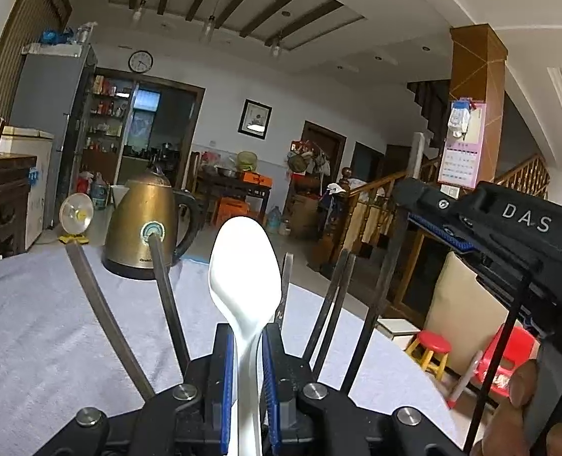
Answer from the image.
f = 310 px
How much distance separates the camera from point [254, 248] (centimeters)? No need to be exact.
12

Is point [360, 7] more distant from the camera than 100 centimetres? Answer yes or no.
Yes.

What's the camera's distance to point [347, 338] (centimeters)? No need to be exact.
59

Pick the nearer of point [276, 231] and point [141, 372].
point [141, 372]

